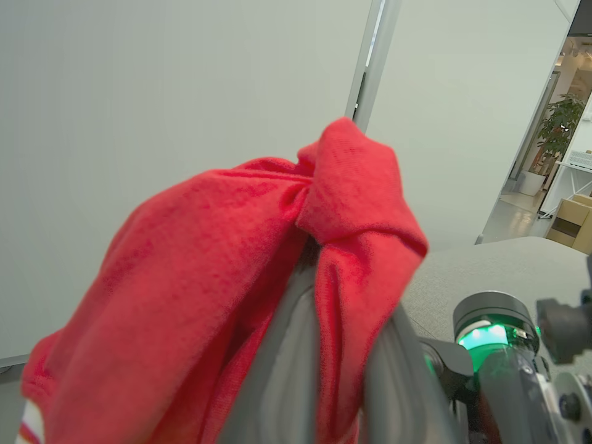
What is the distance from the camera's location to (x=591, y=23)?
2.97 m

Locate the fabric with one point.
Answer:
[213, 295]

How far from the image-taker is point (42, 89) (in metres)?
0.45

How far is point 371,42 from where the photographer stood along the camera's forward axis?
27.09 inches

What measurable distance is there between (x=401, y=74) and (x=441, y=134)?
292 millimetres

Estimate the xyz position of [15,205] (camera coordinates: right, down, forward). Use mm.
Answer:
(-433, -26, 497)

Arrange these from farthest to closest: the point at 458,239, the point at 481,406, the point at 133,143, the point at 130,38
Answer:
the point at 458,239, the point at 133,143, the point at 130,38, the point at 481,406

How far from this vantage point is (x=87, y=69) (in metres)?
0.46

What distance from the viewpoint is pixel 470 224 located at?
1.29 m

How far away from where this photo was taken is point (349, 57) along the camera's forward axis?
2.200 feet

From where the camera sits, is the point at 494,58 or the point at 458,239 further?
the point at 458,239

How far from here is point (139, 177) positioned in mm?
567

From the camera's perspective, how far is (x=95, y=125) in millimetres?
500

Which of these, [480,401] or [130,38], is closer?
[480,401]

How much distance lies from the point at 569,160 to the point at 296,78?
410.8 centimetres

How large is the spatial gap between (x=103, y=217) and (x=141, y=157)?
0.13 m

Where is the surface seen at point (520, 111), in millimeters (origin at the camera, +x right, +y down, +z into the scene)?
(938, -461, 1139)

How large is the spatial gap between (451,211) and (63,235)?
1.21 meters
